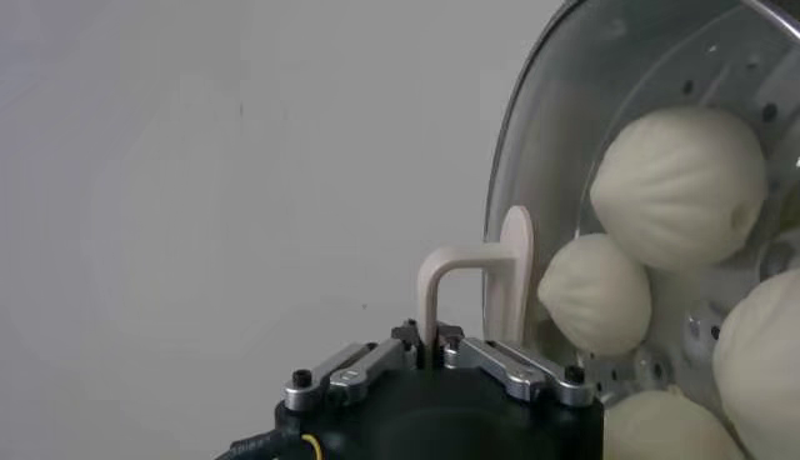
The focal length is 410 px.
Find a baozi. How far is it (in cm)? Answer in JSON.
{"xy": [679, 188], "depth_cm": 16.9}
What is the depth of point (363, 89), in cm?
46.3
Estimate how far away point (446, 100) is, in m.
0.470
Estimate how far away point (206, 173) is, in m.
0.474
